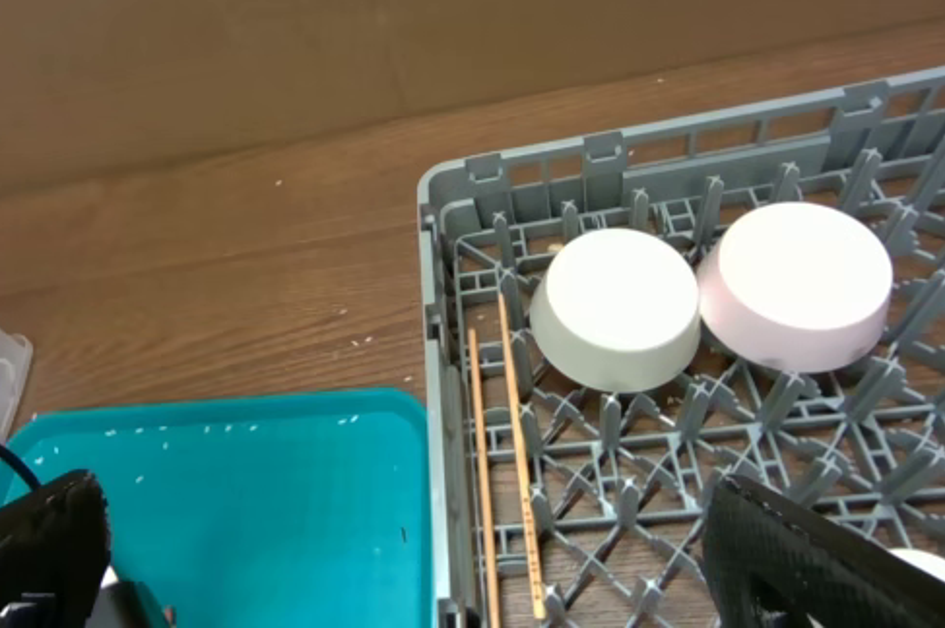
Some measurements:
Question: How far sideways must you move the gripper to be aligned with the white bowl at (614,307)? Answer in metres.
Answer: For the white bowl at (614,307): 0.135 m right.

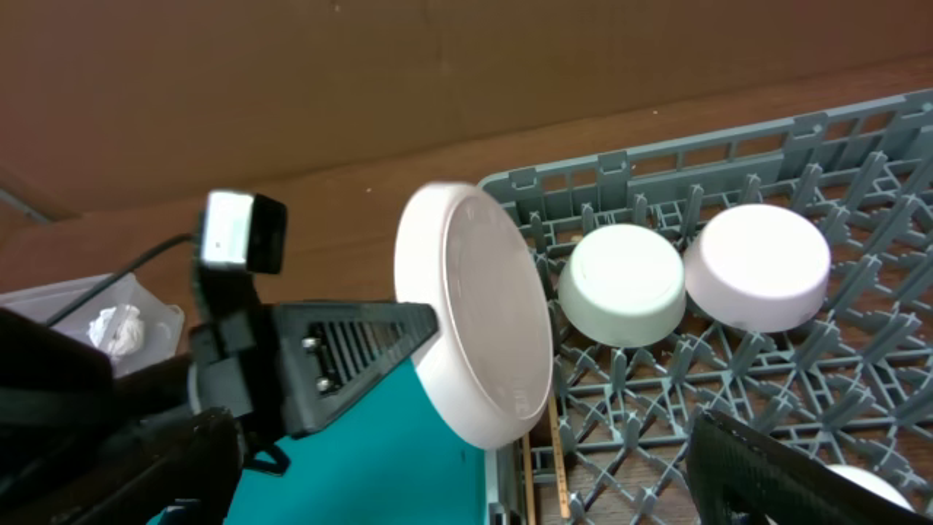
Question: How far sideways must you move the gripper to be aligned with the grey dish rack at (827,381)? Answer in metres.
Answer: For the grey dish rack at (827,381): 0.308 m right.

